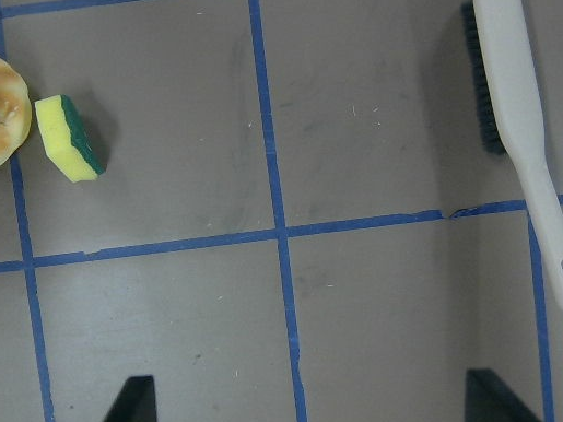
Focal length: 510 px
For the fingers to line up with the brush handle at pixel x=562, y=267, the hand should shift 22.3 cm to the right.
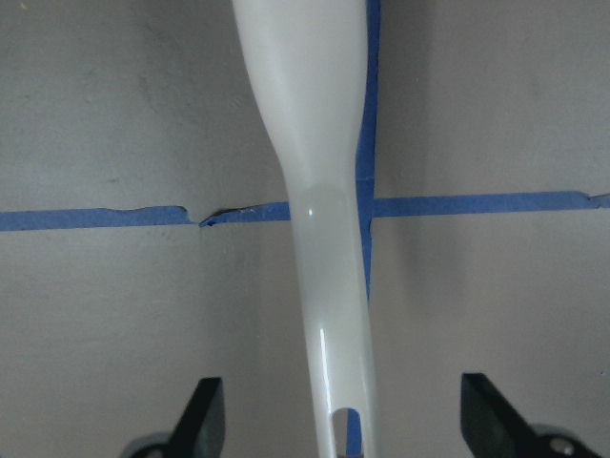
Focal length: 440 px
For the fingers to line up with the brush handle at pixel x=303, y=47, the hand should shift 1.3 cm to the left.
